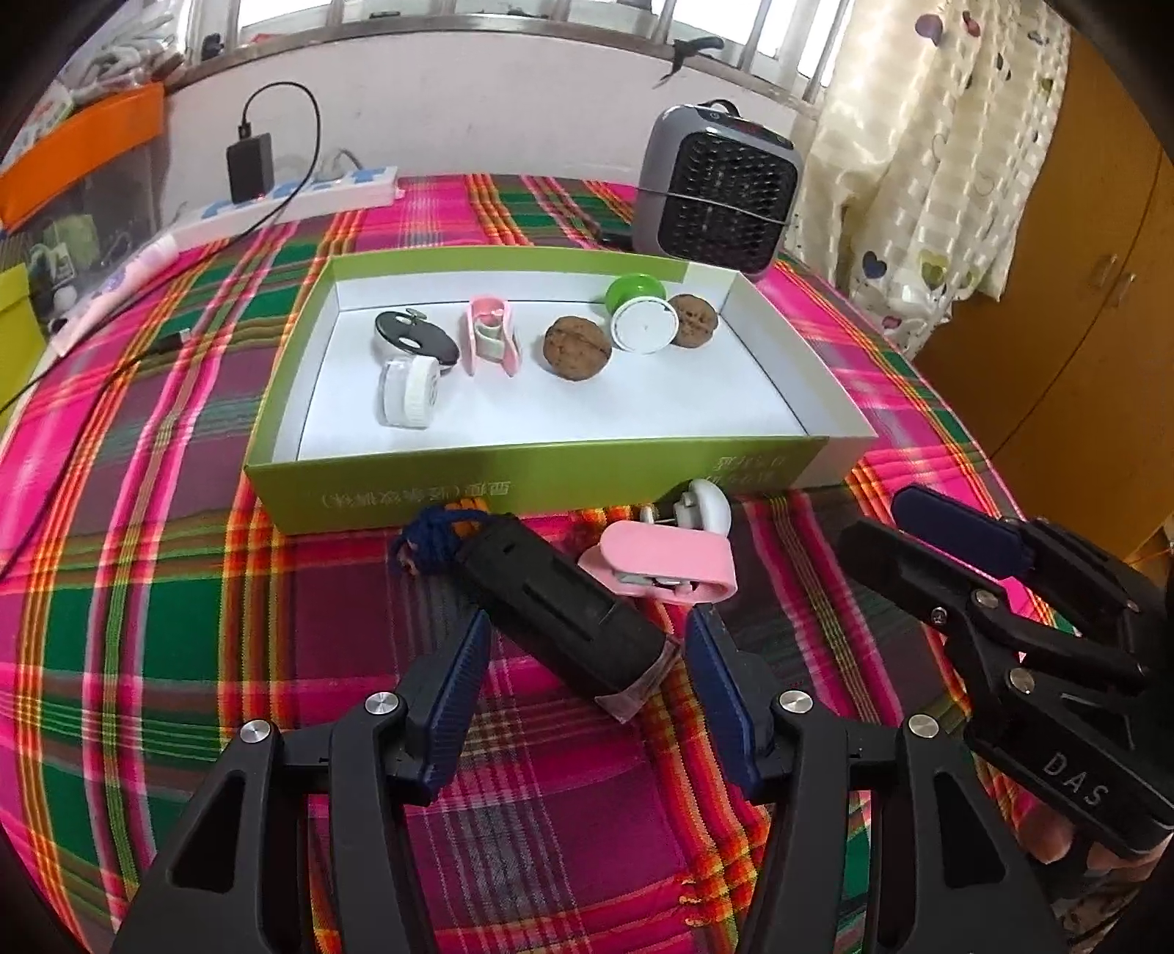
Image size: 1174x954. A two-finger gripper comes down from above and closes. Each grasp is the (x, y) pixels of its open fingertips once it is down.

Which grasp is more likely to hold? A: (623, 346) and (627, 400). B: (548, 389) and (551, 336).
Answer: B

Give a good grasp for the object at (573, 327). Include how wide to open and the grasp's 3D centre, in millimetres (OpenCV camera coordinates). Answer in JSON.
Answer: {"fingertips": [[529, 335], [621, 399]], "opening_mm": 59, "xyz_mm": [-7, -61, 200]}

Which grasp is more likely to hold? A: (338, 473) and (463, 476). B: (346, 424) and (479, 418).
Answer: B

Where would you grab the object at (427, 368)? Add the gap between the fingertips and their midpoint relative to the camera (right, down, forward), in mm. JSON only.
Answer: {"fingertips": [[360, 419], [470, 402]], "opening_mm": 45, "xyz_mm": [-67, -35, 165]}

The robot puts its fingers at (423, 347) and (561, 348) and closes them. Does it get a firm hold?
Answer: No

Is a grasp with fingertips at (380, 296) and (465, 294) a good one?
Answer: No

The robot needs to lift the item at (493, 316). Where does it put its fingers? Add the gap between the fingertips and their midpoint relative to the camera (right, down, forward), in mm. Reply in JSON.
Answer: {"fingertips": [[429, 352], [542, 332]], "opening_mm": 57, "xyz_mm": [-48, -76, 203]}

